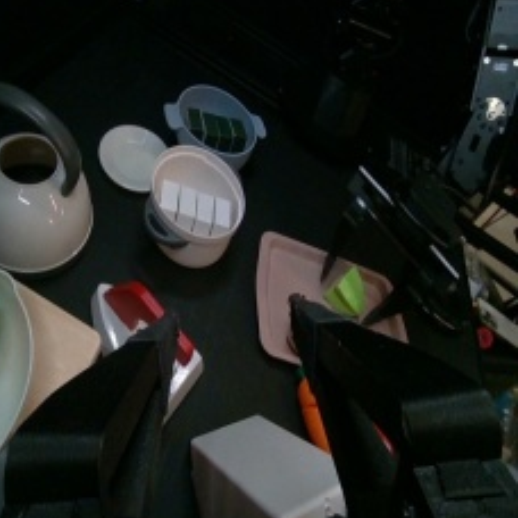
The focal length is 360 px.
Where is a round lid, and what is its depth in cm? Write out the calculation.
Location: (132, 155)
Edge pixels: (118, 181), (140, 126)
Apparent size = sqrt((140 - 118)**2 + (181 - 126)**2) = 59 px
True size ~ 7.9 cm
Depth = focal length * true size / apparent size = 360 * 7.9 / 59 = 48.2 cm
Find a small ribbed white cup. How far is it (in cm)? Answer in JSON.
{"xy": [194, 201], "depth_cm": 41.6}
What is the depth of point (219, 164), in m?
0.437
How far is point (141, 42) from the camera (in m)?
0.597
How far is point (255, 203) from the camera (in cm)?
50.4
